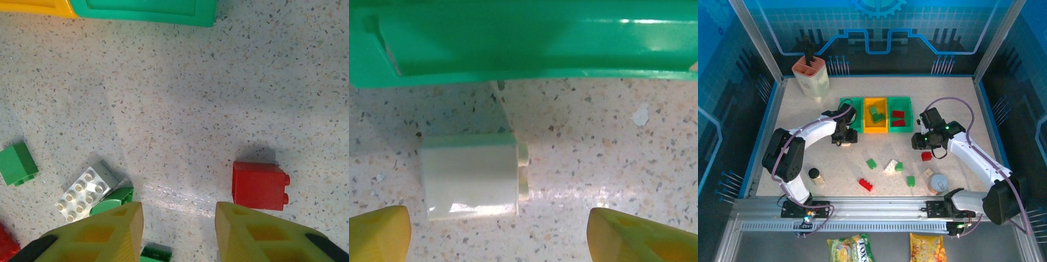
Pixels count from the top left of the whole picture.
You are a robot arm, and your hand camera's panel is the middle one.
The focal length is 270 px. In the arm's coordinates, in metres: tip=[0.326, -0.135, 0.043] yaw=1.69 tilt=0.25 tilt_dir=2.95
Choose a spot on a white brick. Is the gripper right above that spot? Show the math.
White brick: pixel (471, 178)
Where the gripper would land: (494, 196)
Gap right in the image ≈ -0.009 m
Gap up in the image ≈ 0.008 m
Image right, in the arm's axes = (cos(yaw), sin(yaw)) = (cos(1.69), sin(1.69)) = (-0.119, 0.993)
Image up, in the arm's axes = (-sin(yaw), cos(yaw)) = (-0.993, -0.119)
Move = gap right * image right + gap up * image up = -0.009 * (-0.119, 0.993) + 0.008 * (-0.993, -0.119) = (-0.007, -0.010) m
New position = tip + move = (0.326, -0.135) + (-0.007, -0.010) = (0.319, -0.145) m
Length of the move = sqrt((-0.007)^2 + (-0.010)^2) = 0.012 m
Lined up (within 0.02 m)? 0.012 < 0.02, so yes
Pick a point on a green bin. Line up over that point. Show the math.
Green bin: pixel (515, 24)
Where the gripper would land: (494, 196)
Gap right in the image ≈ 0.004 m
Gap up in the image ≈ 0.063 m
Image right, in the arm's axes = (cos(yaw), sin(yaw)) = (cos(1.69), sin(1.69)) = (-0.119, 0.993)
Image up, in the arm's axes = (-sin(yaw), cos(yaw)) = (-0.993, -0.119)
Move = gap right * image right + gap up * image up = 0.004 * (-0.119, 0.993) + 0.063 * (-0.993, -0.119) = (-0.063, -0.004) m
New position = tip + move = (0.326, -0.135) + (-0.063, -0.004) = (0.263, -0.139) m
Length of the move = sqrt((-0.063)^2 + (-0.004)^2) = 0.063 m
Already lined up (within 0.02 m)? 0.063 >= 0.02, so no
